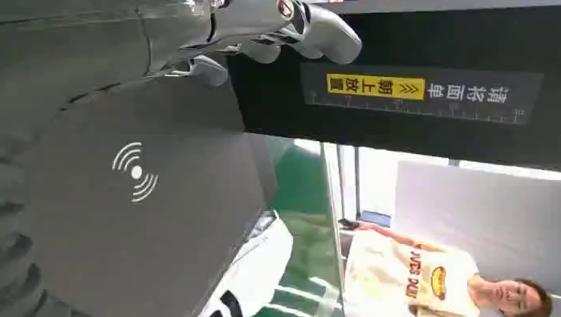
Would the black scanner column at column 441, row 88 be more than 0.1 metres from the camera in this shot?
Yes.

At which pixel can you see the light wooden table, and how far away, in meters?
Light wooden table not found.

